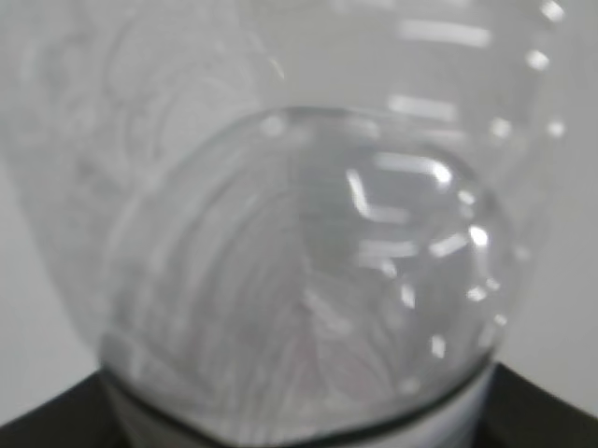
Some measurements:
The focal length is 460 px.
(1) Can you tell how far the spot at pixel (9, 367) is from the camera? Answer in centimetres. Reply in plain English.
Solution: Measured from the camera, the spot at pixel (9, 367) is 23.6 centimetres away.
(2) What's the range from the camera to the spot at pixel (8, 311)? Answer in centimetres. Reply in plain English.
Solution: In this image, the depth of the spot at pixel (8, 311) is roughly 24.2 centimetres.
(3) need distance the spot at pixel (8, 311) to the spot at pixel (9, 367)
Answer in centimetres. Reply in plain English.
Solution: The direct distance between the spot at pixel (8, 311) and the spot at pixel (9, 367) works out to 2.8 centimetres.
